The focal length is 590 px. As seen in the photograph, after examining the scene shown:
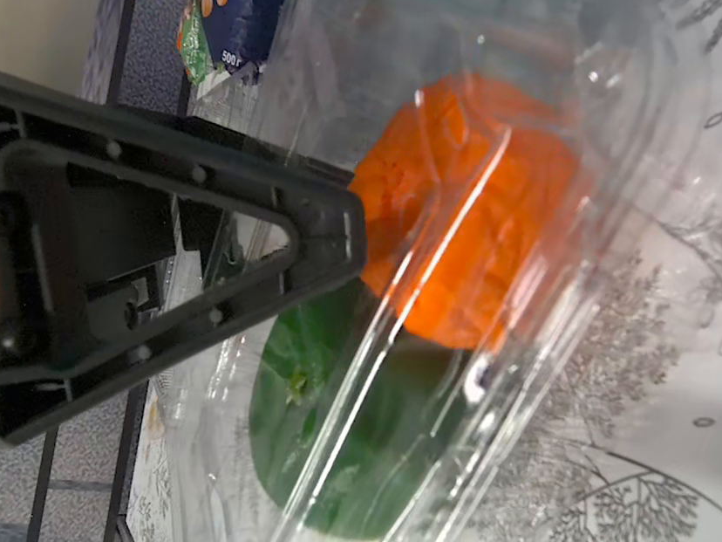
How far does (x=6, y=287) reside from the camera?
4.19 inches

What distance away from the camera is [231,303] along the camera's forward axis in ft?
0.410

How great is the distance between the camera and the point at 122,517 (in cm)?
68.0

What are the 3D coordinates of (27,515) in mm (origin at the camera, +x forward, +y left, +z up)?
(656, 396, -270)

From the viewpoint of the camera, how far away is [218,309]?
0.404ft

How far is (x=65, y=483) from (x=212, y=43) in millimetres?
524

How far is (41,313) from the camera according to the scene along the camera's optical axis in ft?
0.363

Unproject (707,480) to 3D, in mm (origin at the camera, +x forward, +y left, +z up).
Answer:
(116, -67, -39)

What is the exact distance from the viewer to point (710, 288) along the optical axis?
4.89 inches

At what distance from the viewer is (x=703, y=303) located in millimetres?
125

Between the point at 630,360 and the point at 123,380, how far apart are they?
0.367 feet

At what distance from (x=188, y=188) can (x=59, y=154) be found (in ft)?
0.081

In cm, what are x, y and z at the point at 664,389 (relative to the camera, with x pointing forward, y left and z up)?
(12.8, -6.5, -2.4)

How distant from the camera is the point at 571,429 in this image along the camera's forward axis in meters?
0.146

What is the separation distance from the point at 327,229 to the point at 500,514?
0.092 metres

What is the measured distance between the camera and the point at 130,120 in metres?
0.115
